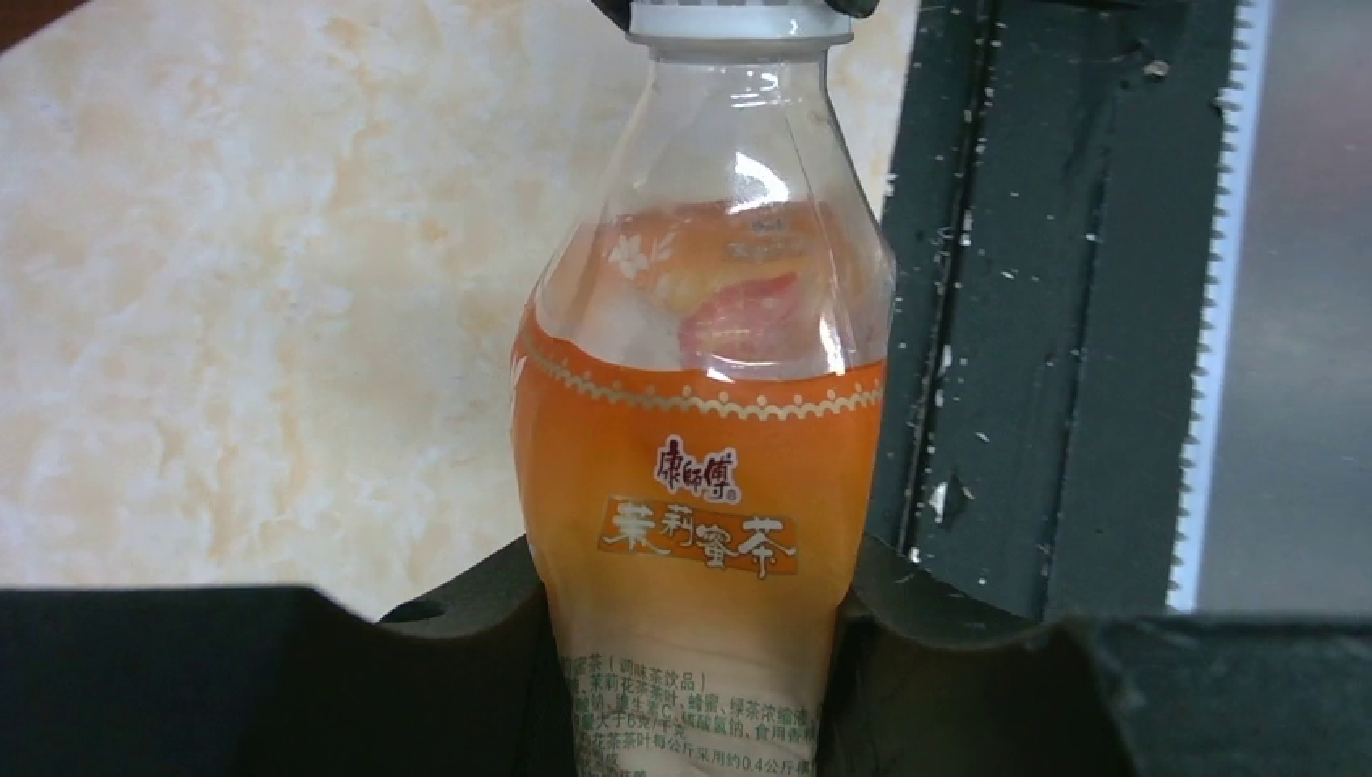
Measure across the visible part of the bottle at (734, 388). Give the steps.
True span ~ 4.7 cm
Opposite edges: (513, 388), (882, 388)
Span in pixels = 882 - 513 = 369 px
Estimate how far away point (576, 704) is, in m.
0.087
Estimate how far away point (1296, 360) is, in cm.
32.1
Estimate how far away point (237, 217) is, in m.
0.332
